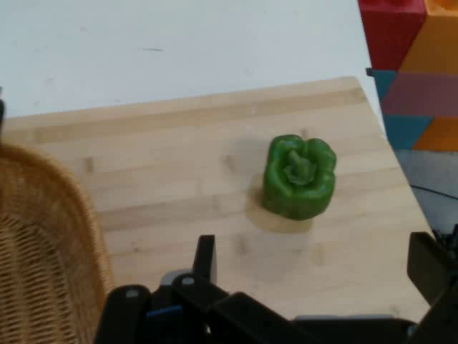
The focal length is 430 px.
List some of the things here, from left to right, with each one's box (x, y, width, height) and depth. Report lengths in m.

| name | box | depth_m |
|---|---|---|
| brown wicker basket | [0, 143, 112, 201] | 0.403 |
| wooden cutting board | [5, 78, 424, 242] | 0.466 |
| green bell pepper | [263, 135, 74, 85] | 0.392 |

